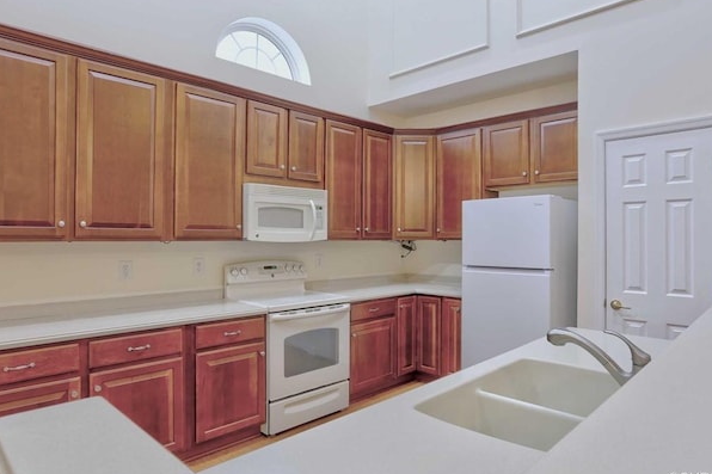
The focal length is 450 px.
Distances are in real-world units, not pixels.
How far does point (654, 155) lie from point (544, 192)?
112cm

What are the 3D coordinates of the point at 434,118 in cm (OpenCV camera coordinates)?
(79, -119, 452)

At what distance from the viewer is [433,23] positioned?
12.8 ft

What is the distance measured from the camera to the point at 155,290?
9.77ft

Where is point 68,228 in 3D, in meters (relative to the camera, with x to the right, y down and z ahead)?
(-1.48, -0.04, 2.34)

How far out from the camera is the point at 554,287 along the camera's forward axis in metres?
3.02

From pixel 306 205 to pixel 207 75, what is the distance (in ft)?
3.88

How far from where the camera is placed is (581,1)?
9.97 ft

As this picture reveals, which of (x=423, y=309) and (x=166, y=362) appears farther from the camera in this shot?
(x=423, y=309)

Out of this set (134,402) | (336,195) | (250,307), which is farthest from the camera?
(336,195)

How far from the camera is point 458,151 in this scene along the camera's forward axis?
3967 mm

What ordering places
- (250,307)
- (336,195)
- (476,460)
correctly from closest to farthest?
1. (476,460)
2. (250,307)
3. (336,195)

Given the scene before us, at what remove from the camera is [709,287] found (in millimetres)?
2497

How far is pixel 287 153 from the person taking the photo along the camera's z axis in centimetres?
332

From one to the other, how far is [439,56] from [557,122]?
3.80ft

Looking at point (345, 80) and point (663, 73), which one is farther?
point (345, 80)

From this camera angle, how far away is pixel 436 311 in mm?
3806

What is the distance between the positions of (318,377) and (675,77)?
2.91 m

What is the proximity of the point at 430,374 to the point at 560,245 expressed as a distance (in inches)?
61.9

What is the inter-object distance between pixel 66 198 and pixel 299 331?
1.54 meters

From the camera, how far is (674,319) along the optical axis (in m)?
2.62

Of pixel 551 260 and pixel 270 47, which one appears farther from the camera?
pixel 270 47

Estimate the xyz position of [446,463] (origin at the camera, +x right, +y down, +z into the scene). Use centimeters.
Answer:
(17, 42, 83)
